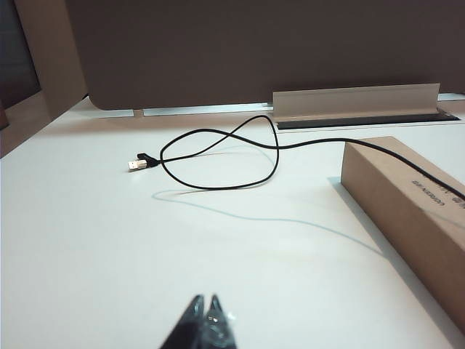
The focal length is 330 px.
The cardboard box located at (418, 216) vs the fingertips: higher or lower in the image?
higher
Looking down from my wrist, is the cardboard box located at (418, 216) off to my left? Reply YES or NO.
NO
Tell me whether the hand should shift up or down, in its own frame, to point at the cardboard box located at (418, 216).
down
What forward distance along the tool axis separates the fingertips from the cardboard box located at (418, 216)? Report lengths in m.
~0.181m
